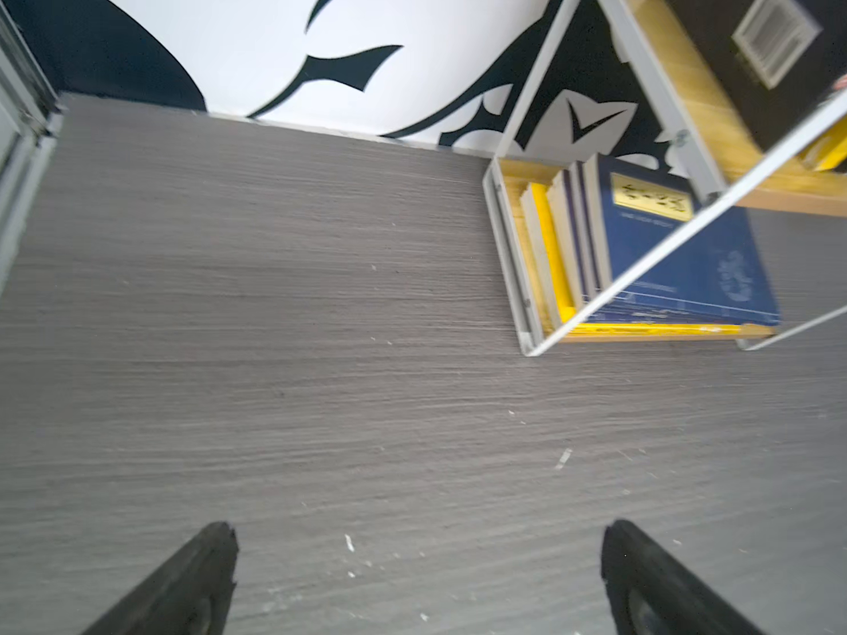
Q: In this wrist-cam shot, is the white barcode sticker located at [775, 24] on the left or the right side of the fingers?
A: right
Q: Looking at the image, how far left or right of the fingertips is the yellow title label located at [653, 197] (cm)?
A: right: 22.2 cm
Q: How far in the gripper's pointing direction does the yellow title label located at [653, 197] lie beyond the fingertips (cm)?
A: 30.2 cm
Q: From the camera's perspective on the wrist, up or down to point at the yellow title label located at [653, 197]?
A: up
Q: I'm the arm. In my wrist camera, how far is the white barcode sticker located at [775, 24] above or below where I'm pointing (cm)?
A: up: 12.7 cm
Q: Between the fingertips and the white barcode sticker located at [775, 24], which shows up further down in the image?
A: the fingertips
